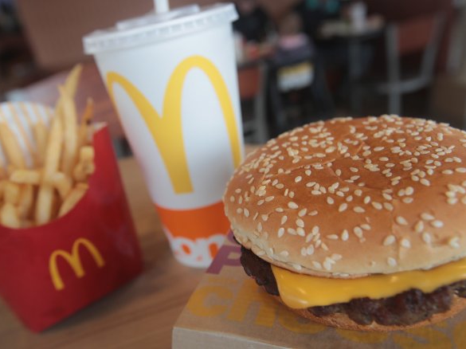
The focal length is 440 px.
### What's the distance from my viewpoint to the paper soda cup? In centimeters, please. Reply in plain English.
Roughly 22.8 cm from the viewpoint.

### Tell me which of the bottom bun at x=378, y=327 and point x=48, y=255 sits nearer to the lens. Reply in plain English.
The bottom bun at x=378, y=327, it seems.

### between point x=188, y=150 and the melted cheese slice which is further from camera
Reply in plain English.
My answer is point x=188, y=150.

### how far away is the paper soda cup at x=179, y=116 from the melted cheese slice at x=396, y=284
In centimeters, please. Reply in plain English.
They're about 13.0 cm apart.

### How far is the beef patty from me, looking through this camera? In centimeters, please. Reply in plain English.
It's about 16.8 cm away.

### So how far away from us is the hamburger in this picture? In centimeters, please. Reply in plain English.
16.4 cm, roughly.

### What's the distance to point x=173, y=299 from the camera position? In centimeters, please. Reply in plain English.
Estimated at 23.8 cm.

